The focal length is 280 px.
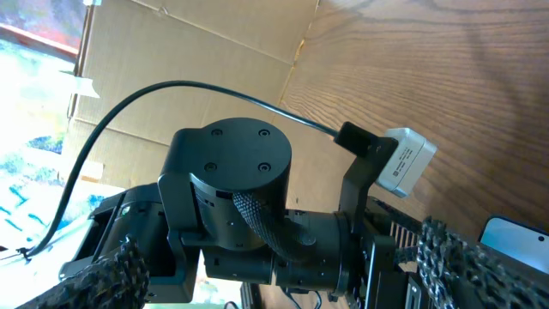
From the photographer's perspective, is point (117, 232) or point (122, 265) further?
point (117, 232)

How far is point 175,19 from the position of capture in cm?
78.8

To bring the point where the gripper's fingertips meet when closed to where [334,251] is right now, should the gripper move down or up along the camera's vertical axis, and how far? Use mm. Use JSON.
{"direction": "down", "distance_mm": 30}

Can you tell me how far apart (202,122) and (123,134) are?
0.25 m

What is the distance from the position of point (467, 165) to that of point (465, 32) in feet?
0.50

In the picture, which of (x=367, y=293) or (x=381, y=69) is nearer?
(x=367, y=293)

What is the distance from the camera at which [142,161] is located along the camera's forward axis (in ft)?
3.02

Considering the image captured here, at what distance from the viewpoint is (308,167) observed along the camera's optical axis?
57.9 cm

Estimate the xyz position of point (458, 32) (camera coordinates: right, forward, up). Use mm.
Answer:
(210, 309, 136)

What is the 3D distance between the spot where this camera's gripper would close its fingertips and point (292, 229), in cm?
7.9

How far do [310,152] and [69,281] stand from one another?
53.9cm

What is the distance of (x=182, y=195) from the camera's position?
0.483ft

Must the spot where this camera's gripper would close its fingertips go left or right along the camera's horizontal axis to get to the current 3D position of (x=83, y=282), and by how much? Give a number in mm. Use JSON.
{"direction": "left", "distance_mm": 46}

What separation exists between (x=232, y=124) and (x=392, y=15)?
1.339 feet

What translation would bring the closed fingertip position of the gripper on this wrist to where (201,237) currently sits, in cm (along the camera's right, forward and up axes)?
(-4.3, 7.3, -1.6)

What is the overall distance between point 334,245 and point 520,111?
193 millimetres

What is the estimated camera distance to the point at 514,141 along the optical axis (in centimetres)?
22.4

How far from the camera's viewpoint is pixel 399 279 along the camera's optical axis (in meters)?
0.16

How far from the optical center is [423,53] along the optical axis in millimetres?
353

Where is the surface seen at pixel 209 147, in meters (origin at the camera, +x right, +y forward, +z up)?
(-0.033, 0.150, 0.003)

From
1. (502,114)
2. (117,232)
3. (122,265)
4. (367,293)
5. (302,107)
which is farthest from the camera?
(302,107)

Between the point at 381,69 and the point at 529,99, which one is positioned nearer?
the point at 529,99

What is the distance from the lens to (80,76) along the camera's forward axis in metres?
0.80

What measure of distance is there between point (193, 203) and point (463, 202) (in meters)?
0.24

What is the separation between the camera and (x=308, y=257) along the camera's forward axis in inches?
6.86

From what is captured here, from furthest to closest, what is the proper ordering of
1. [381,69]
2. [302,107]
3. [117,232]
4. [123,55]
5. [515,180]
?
[123,55]
[302,107]
[381,69]
[515,180]
[117,232]

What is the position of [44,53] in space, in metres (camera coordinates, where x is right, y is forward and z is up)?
(-0.644, 0.779, 0.282)
